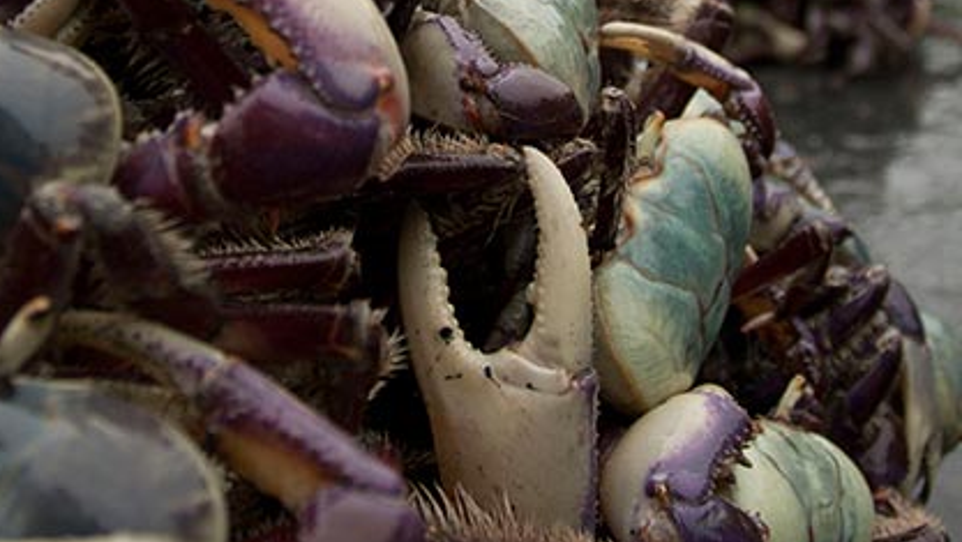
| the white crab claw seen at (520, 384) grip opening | 0.04 m. |
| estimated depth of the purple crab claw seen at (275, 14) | 0.52 m. |
